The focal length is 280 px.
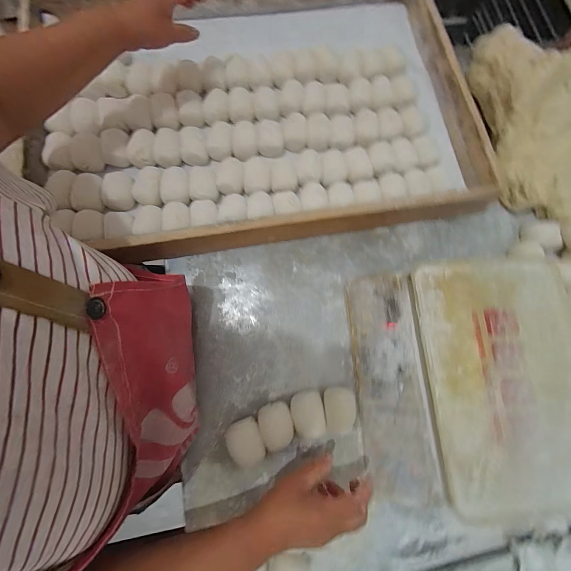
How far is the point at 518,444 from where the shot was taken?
368 mm

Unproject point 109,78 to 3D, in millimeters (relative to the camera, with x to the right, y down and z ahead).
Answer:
(-332, -390, 530)

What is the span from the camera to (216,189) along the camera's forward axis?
50.0cm

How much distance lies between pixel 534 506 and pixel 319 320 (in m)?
0.354

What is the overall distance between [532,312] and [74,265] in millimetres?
580

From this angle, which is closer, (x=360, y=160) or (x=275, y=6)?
(x=360, y=160)

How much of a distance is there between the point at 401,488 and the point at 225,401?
283 mm

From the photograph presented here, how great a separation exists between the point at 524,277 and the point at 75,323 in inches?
22.46

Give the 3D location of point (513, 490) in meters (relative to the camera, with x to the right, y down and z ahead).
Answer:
(0.283, 0.254, 0.349)

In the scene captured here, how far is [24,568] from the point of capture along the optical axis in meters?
0.195

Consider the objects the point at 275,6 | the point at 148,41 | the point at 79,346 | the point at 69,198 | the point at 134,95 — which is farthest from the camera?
the point at 275,6

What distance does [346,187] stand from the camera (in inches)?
20.09

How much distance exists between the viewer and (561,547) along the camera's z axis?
0.422 metres

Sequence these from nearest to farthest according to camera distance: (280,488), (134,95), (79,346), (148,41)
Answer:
(79,346) < (280,488) < (148,41) < (134,95)

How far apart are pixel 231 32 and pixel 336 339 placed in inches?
27.91

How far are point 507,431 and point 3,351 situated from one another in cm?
54.1

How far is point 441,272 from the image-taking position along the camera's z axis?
416 mm

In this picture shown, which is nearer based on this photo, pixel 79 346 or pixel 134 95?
pixel 79 346

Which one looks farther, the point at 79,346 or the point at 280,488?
the point at 280,488

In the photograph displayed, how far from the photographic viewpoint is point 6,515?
18.3 centimetres

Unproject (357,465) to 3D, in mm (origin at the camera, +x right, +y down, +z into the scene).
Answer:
(110, 275, 431)

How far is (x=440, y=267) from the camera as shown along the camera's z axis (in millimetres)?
418

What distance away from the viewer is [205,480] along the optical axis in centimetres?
42.3
